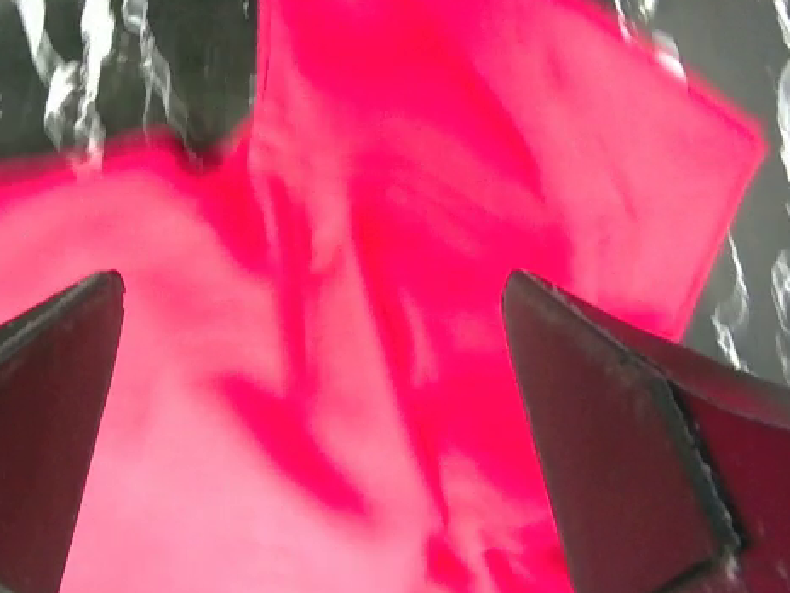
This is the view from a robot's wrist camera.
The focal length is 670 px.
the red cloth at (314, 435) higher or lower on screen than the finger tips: lower
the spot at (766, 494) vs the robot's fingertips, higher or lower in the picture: lower
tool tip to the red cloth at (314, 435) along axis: 28 mm
